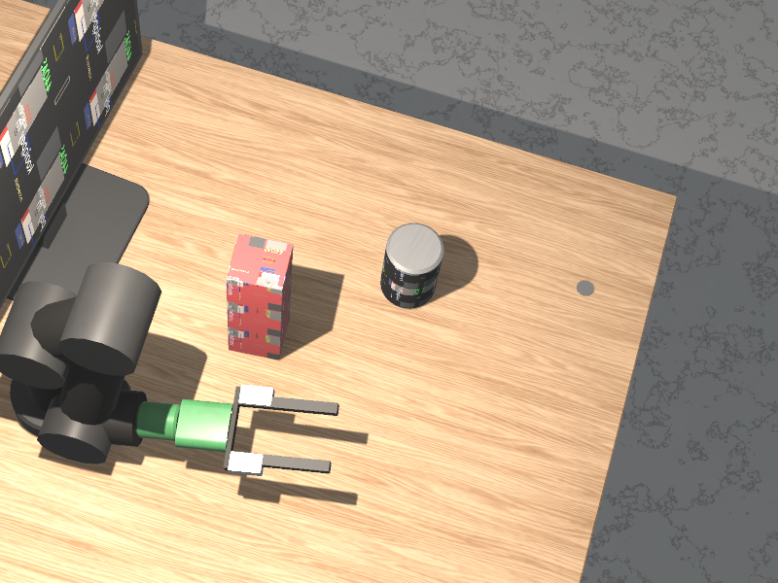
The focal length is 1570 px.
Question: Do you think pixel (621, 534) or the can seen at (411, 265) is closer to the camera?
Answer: can seen at (411, 265)

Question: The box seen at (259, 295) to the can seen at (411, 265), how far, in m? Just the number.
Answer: 0.22

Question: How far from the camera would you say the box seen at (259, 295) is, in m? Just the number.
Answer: 1.87

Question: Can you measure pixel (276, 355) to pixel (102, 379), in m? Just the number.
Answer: 0.31

